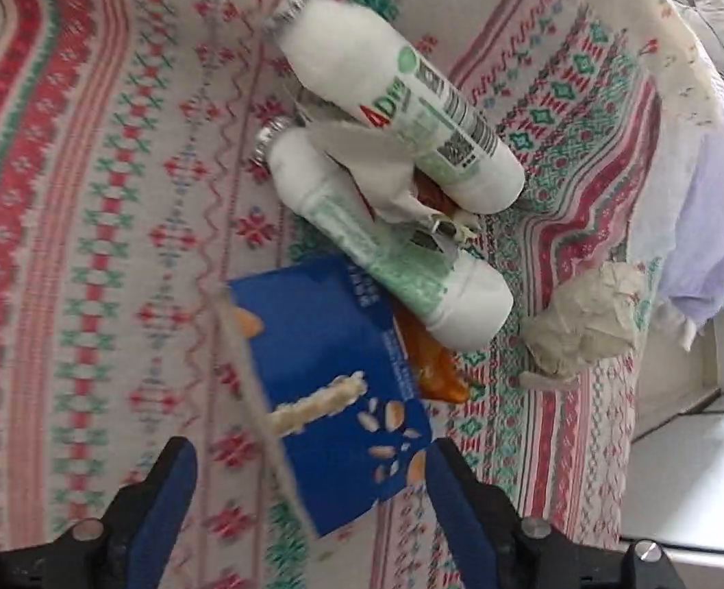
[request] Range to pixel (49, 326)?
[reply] I'd estimate 12.1 cm.
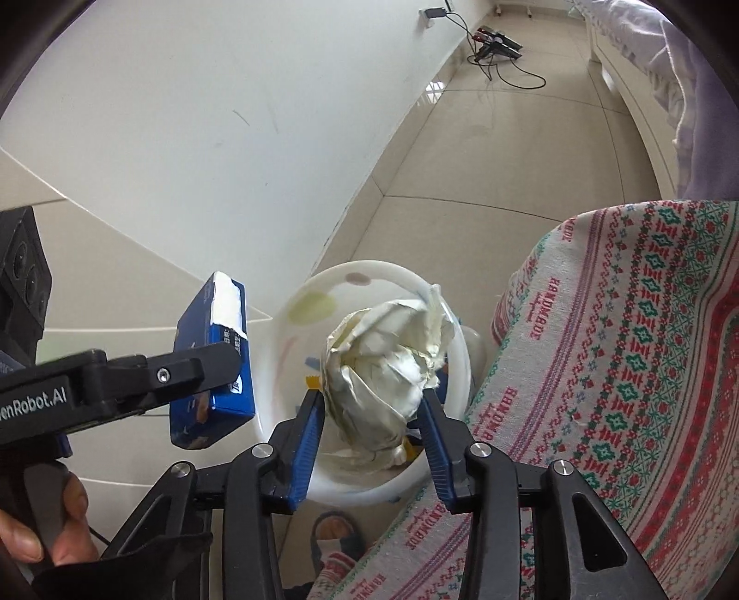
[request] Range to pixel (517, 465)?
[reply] I'd estimate 6.9 cm.
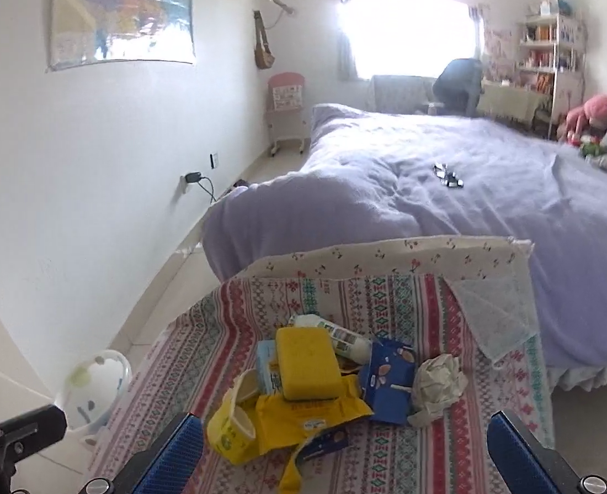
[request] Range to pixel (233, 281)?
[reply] I'd estimate 51.1 cm.
